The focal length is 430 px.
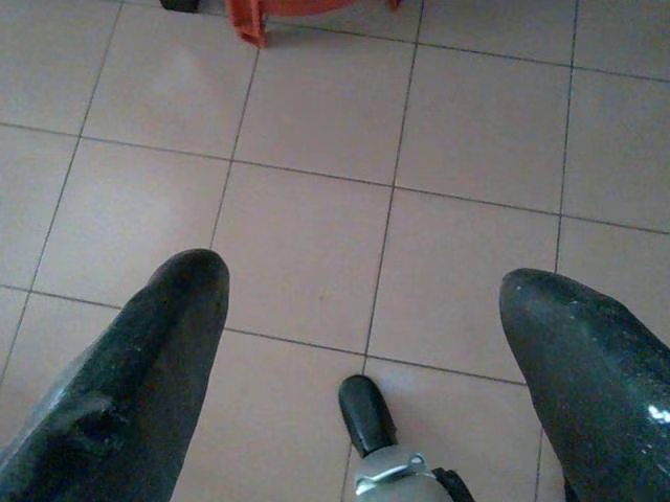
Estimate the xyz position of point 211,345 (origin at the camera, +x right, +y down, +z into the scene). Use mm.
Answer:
(-26, 19, 87)

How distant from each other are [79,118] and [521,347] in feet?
2.89

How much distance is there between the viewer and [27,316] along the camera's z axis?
705 mm

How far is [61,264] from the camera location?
717mm

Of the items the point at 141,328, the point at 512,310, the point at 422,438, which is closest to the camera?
the point at 141,328

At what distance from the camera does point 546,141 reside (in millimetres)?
737

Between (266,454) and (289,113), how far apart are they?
1.880ft

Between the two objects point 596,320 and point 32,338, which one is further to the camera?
point 32,338

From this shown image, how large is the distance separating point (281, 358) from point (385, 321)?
7.03 inches

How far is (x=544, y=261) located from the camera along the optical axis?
0.70m

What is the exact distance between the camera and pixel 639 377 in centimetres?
6.1

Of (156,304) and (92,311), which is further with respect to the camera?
(92,311)

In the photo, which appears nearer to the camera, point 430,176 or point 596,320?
point 596,320

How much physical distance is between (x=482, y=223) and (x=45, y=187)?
29.90 inches

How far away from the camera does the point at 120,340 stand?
0.06 metres

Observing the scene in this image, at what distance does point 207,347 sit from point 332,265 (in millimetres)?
630

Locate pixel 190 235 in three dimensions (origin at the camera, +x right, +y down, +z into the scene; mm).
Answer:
(-250, -25, 721)

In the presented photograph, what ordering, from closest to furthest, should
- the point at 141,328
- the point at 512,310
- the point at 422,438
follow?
the point at 141,328
the point at 512,310
the point at 422,438

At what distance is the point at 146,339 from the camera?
0.212 ft

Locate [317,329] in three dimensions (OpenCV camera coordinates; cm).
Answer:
(-3.3, 12.9, 69.4)

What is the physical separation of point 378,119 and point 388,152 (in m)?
0.06

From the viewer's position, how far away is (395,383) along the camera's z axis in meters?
0.68

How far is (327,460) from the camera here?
655mm
